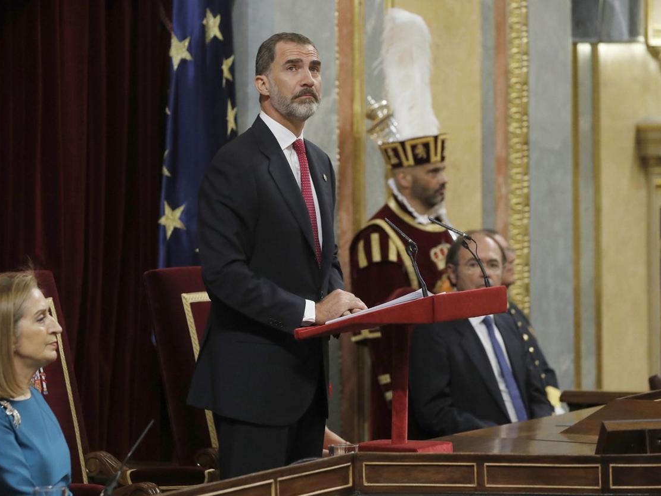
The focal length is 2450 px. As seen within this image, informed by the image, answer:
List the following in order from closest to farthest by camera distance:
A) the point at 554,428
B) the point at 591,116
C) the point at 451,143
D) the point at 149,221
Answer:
the point at 554,428, the point at 149,221, the point at 451,143, the point at 591,116

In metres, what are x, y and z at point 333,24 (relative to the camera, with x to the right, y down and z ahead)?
(0.01, -0.95, 10.38)

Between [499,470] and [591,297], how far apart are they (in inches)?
338

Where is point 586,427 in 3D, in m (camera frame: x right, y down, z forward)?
(0.69, 0.48, 6.58)

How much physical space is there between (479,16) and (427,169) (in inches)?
69.6

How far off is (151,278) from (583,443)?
191 centimetres

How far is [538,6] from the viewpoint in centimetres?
1225

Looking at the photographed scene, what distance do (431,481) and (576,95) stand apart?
350 inches

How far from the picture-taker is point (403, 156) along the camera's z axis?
1022 cm

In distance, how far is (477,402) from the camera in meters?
8.68

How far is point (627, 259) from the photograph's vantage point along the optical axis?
45.9 feet

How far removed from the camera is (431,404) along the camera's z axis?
8.45 meters

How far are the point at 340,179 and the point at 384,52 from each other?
591 mm

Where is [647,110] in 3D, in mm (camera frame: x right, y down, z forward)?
(1845, -799, 14279)

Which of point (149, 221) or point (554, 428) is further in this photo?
point (149, 221)

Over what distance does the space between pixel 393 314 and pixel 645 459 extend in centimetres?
61

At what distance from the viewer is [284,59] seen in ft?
19.9

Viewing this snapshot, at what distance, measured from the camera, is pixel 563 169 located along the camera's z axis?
12613 mm

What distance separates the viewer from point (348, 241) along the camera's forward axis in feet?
34.8

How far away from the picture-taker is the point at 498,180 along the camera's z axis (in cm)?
1199

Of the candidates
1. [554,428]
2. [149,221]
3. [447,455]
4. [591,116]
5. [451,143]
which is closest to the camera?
[447,455]

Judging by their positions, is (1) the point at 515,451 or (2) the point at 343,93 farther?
(2) the point at 343,93

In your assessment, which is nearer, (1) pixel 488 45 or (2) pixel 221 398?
(2) pixel 221 398
